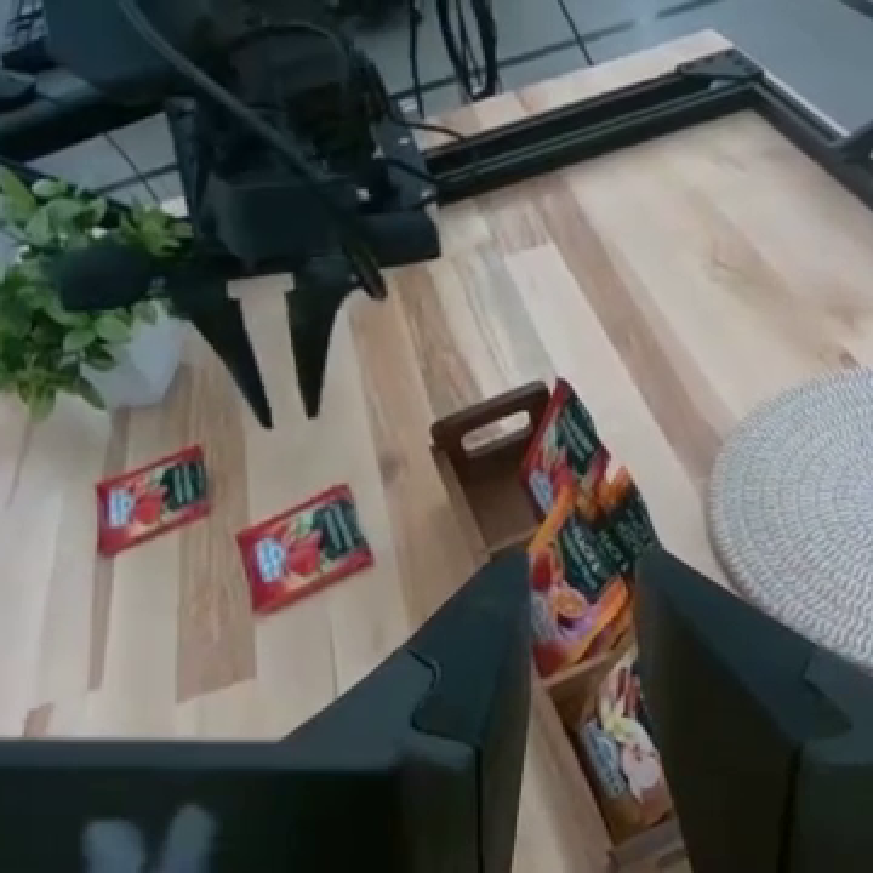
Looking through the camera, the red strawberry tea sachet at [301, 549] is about 47.4 centimetres away.
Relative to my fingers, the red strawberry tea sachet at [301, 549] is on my left.
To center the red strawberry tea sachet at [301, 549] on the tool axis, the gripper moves 13.5 centimetres to the left and 17.1 centimetres down.
